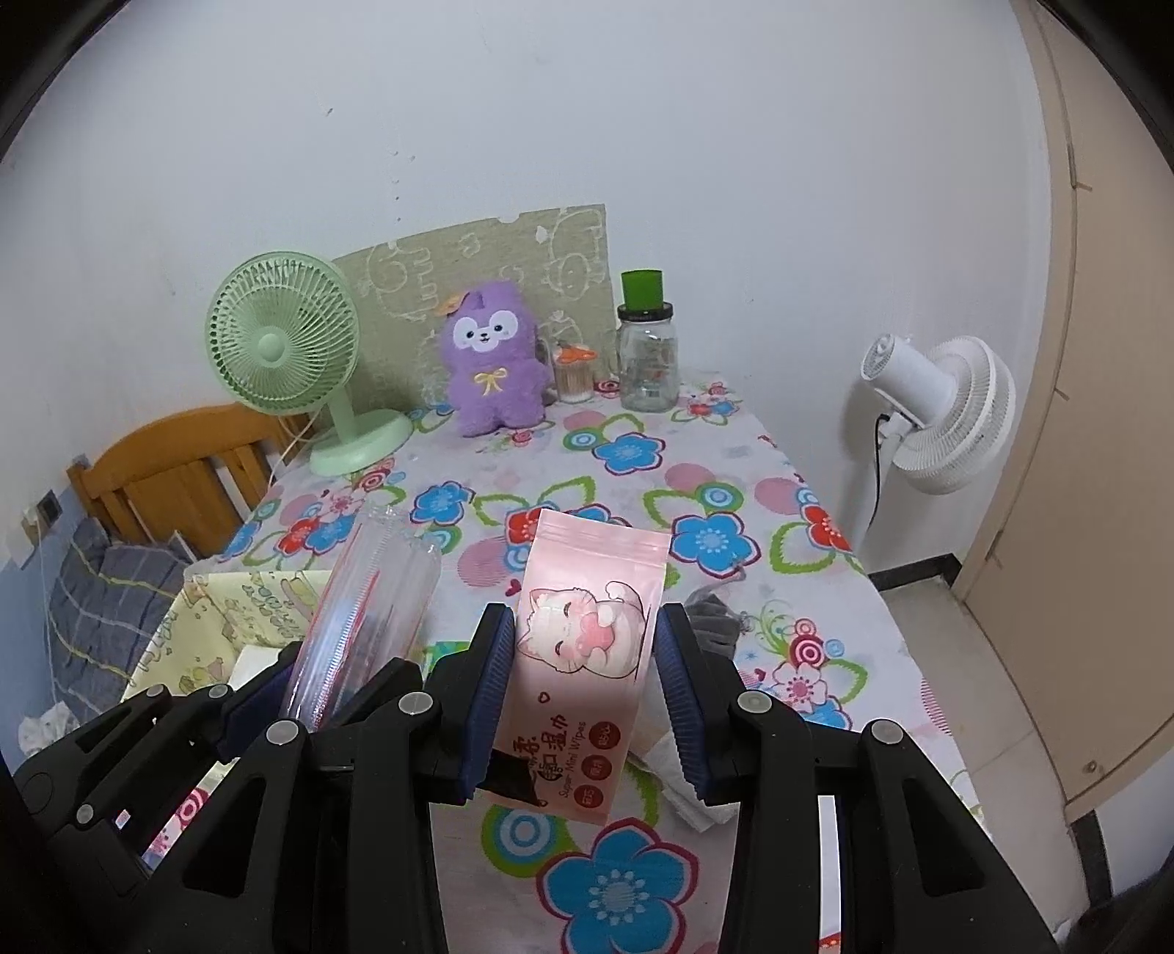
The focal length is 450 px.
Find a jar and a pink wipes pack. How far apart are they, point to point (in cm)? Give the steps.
Jar: pixel (646, 339), depth: about 55.1 cm
Pink wipes pack: pixel (588, 601), depth: about 12.6 cm
Difference across the image: about 25.0 cm
Depth difference = 55.1 - 12.6 = 42.5 cm
Straight-line distance = sqrt(difference across the image^2 + depth difference^2) = sqrt(25.0^2 + 42.5^2) = 49.3 cm
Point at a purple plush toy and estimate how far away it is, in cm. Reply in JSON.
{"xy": [499, 379], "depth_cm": 58.0}
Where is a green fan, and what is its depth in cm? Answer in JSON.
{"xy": [283, 319], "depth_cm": 41.1}
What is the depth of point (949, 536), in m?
1.038
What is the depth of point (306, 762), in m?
0.060
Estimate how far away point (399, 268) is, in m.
0.593
